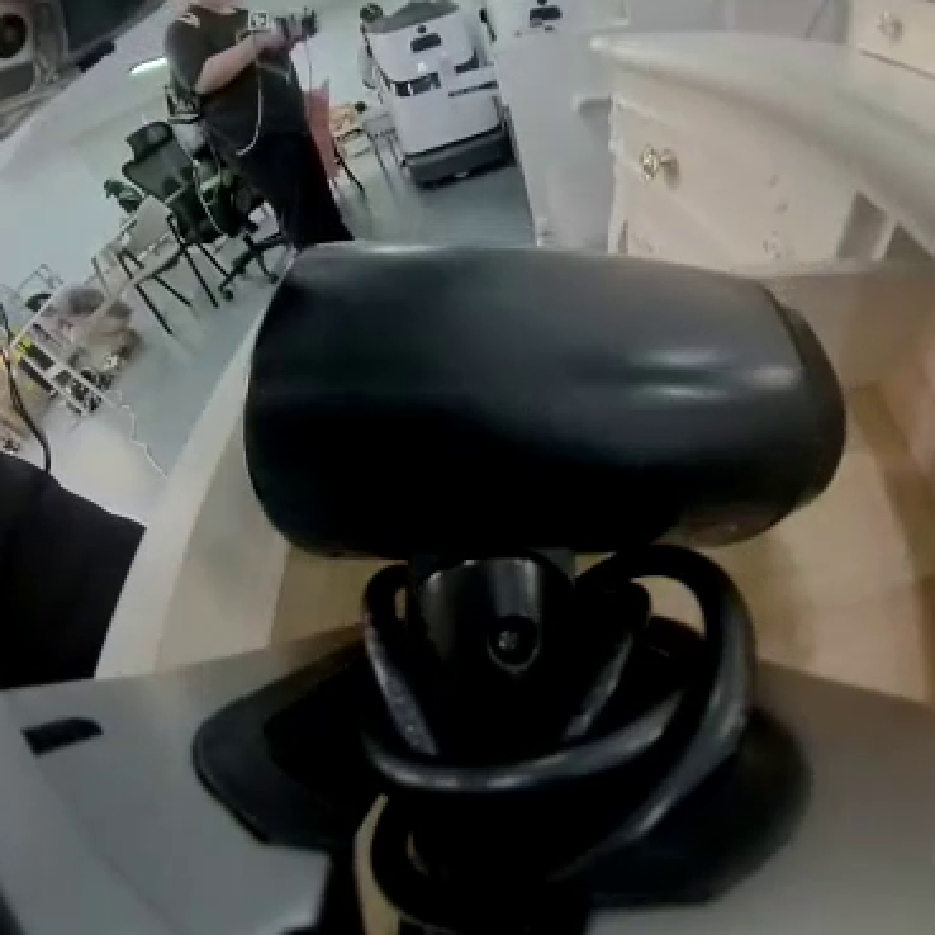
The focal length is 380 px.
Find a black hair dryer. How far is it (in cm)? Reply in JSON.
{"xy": [535, 396], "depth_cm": 6.6}
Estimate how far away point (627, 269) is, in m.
0.074
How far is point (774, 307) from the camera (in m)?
0.076
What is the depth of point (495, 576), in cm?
7.9
